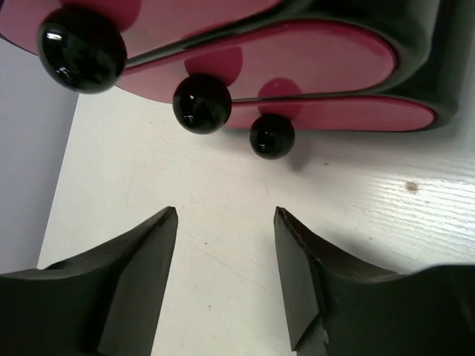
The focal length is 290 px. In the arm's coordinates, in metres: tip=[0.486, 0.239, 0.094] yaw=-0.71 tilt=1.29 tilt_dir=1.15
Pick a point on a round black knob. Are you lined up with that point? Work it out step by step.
Round black knob: pixel (82, 46)
Going straight down, the gripper lands at: (305, 229)
Error right in the picture ≈ 0.015 m, ignoring height (the point only appears left of the landing spot because of the viewpoint)
Error up in the picture ≈ 0.044 m
Picture right, in the arm's axes = (cos(yaw), sin(yaw)) = (cos(-0.71), sin(-0.71)) = (0.758, -0.652)
Picture up, in the arm's axes = (-sin(yaw), cos(yaw)) = (0.652, 0.758)
Move = error right × picture right + error up × picture up = 0.015 × (0.758, -0.652) + 0.044 × (0.652, 0.758) = (0.040, 0.024) m
New position = tip + move = (0.486, 0.239) + (0.040, 0.024) = (0.526, 0.263) m
Distance to move = √(0.040² + 0.024²) = 0.047 m
Lined up (within 0.02 m)? 0.047 ≥ 0.02, so no
